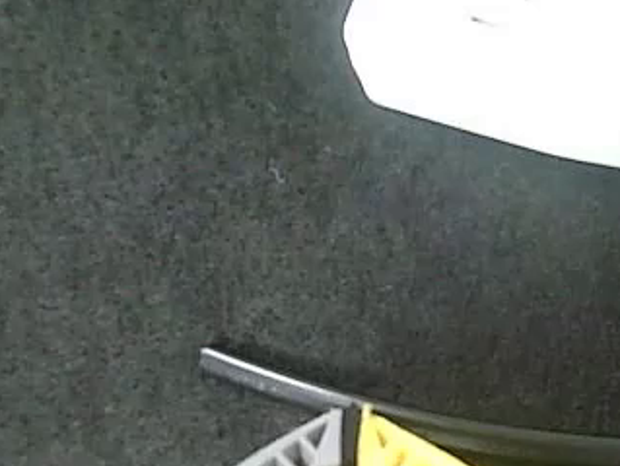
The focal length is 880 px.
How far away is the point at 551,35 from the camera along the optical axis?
11.1 centimetres

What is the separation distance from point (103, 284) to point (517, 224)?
6.2cm

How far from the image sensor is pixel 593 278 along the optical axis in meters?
0.122

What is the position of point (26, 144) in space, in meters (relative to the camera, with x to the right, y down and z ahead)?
(-0.043, -0.013, 0.141)

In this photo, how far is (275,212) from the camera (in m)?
0.132

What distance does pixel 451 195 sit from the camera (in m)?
0.128

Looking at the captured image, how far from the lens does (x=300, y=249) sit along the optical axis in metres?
0.131

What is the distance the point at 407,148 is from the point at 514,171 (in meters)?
0.016

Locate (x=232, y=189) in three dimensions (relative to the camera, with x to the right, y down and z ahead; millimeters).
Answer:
(-11, -6, 134)

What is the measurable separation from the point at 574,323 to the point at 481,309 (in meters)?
0.013

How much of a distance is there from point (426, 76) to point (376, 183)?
2.0 cm

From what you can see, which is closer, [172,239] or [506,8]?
[506,8]

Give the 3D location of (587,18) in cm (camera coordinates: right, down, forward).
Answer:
(3.5, -2.7, 11.1)

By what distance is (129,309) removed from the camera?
134mm

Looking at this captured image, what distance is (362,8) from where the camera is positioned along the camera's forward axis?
0.118 meters

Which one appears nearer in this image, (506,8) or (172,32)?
(506,8)

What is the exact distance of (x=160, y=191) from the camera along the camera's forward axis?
136 mm

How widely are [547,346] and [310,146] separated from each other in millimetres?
46

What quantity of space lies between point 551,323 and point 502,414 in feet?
0.049

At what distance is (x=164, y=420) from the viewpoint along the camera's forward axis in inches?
5.13

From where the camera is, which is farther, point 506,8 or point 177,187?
point 177,187
